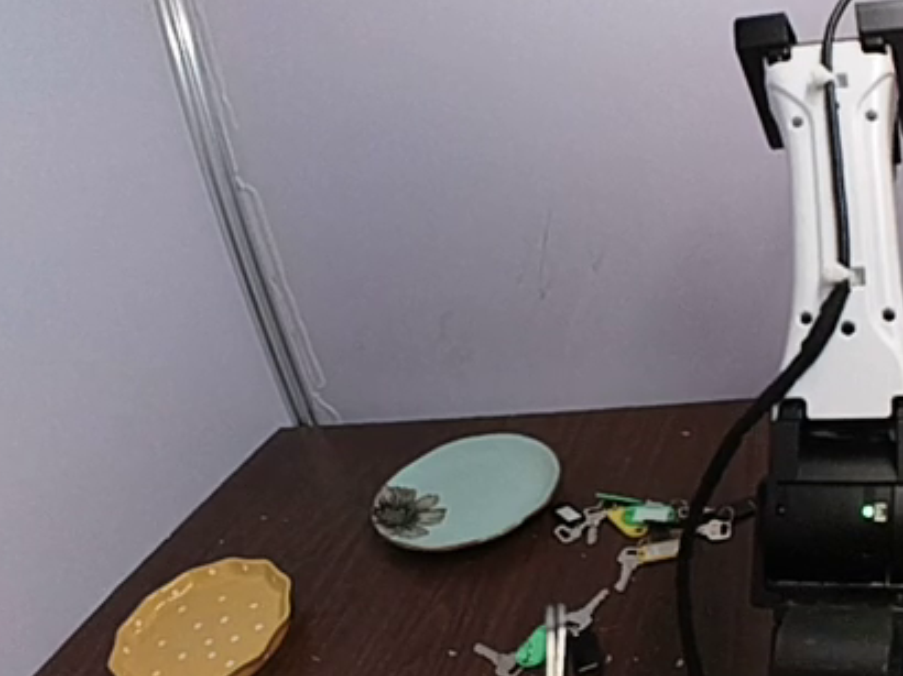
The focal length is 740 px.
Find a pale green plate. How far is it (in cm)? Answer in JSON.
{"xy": [468, 485], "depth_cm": 76.6}
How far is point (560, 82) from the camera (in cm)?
77.2
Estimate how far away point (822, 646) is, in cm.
19.9
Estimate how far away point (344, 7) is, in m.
0.796
